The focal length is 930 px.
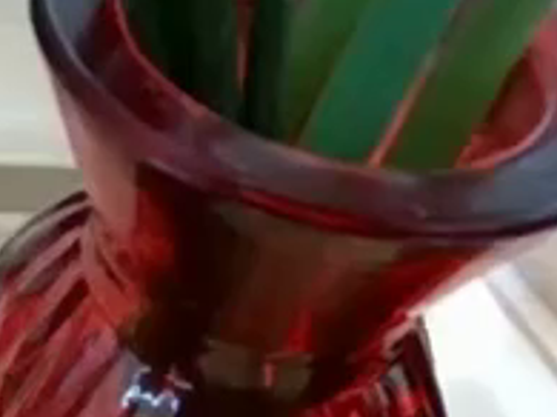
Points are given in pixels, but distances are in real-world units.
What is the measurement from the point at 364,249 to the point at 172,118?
15mm

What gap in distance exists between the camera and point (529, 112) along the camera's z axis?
0.075 m

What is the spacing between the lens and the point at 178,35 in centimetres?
7.1

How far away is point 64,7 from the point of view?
68 millimetres

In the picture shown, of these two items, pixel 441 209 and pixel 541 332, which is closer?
pixel 441 209

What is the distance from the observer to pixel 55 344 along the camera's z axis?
0.081 metres

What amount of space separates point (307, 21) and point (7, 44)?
18.5cm

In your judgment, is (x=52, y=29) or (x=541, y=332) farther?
(x=541, y=332)

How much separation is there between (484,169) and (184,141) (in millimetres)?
21

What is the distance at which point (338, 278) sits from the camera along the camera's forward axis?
0.210 feet

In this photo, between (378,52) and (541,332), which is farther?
(541,332)

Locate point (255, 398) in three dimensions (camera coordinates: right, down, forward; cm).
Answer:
(-0.2, 1.5, 7.4)

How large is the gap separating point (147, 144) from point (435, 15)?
0.076 ft

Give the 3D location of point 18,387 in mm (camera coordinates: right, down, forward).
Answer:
(-24, 16, 82)

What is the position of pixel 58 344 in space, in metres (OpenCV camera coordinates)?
(-0.020, 0.012, 0.081)

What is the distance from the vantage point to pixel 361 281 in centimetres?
6.4

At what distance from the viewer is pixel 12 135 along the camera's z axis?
19.7 cm

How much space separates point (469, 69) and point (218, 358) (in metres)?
0.028

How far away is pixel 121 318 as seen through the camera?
0.248 feet

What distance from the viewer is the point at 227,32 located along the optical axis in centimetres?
7.2

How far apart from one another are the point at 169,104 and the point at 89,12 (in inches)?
0.45
